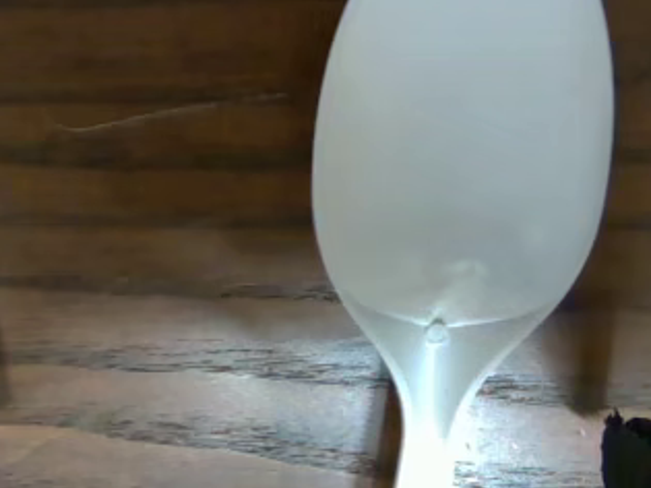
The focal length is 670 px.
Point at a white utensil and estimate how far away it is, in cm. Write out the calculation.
Position in the image: (463, 139)
Opposite edges: (315, 217), (596, 230)
Size in the image = √((596 − 315)² + (230 − 217)²) = 281 px
Actual size ≈ 3.9 cm
Depth = focal length × actual size ÷ size in the image = 670 × 3.9 ÷ 281 = 9.3 cm
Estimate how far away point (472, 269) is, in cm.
9.3
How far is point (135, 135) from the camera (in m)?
0.093
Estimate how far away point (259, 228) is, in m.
0.097
